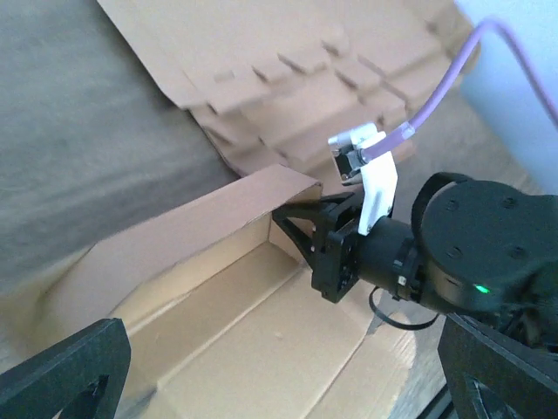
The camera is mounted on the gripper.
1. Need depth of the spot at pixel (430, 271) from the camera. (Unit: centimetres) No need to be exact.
19
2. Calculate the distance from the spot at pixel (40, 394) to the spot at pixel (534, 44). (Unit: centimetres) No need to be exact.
73
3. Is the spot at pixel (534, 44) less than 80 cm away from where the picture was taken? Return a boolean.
true
